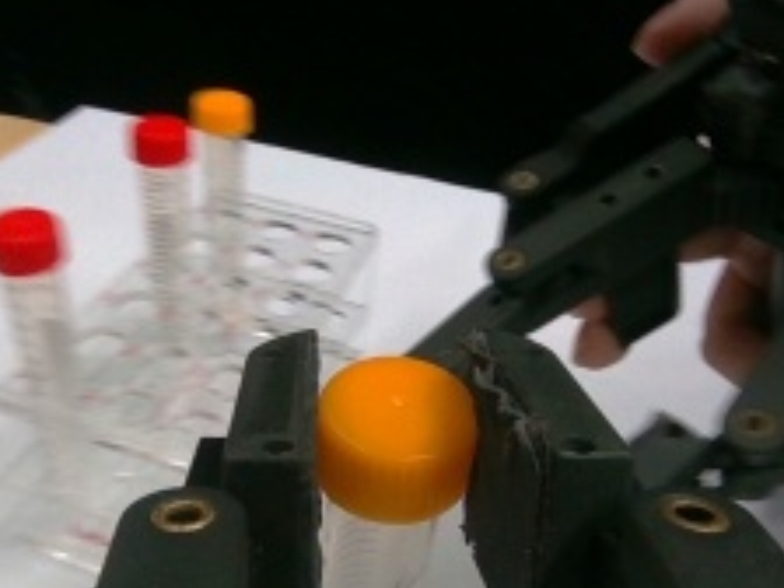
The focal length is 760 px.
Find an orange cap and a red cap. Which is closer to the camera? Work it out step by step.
Orange cap: at (397, 414), depth ≈ 9.0 cm
Red cap: at (26, 253), depth ≈ 20.0 cm
Comparison: 9.0 < 20.0
Closer: orange cap
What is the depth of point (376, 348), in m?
0.377
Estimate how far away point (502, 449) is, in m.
0.085
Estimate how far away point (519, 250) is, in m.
0.162
